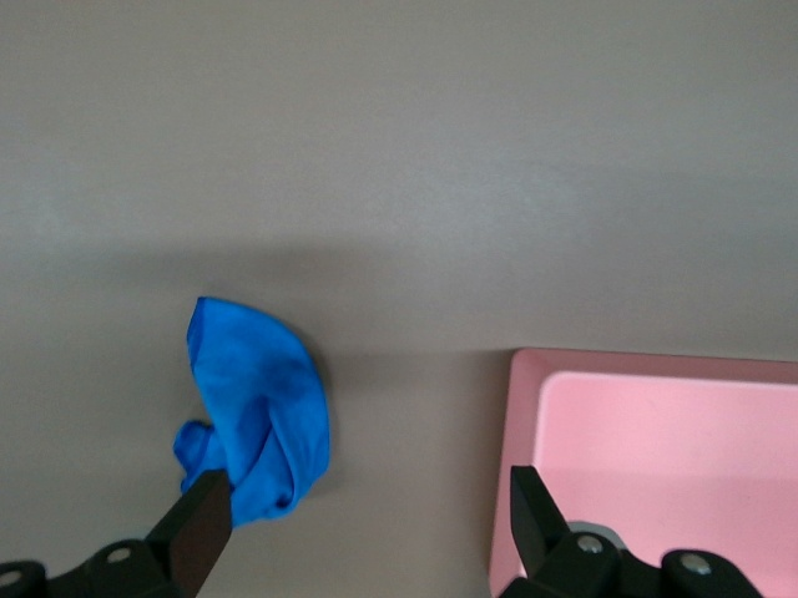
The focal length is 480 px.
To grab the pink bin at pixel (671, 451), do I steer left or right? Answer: right
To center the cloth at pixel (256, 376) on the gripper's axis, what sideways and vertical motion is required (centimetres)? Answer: left 10.1 cm and down 2.4 cm
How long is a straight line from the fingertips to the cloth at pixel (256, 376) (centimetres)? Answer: roughly 23.7 cm
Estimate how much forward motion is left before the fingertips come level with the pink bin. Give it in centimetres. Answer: roughly 23.9 cm
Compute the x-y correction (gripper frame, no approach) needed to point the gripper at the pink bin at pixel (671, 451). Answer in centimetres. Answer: right 24.7 cm and down 10.0 cm
